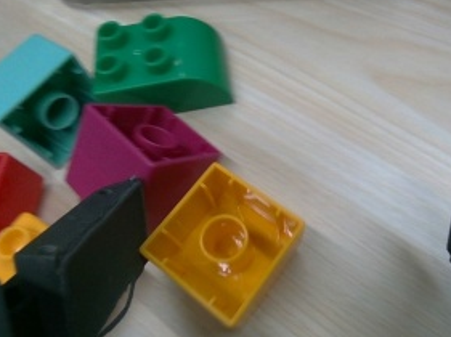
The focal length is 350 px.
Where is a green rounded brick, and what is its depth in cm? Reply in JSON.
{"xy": [158, 63], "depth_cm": 11.9}
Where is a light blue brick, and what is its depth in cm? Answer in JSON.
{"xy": [31, 93], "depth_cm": 10.8}
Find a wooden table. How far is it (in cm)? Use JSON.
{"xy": [424, 81], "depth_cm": 13.9}
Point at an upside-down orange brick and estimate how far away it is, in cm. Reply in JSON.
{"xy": [223, 243], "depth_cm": 10.1}
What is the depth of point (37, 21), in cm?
16.7
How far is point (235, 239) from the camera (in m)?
0.102
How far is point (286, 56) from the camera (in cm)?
14.8
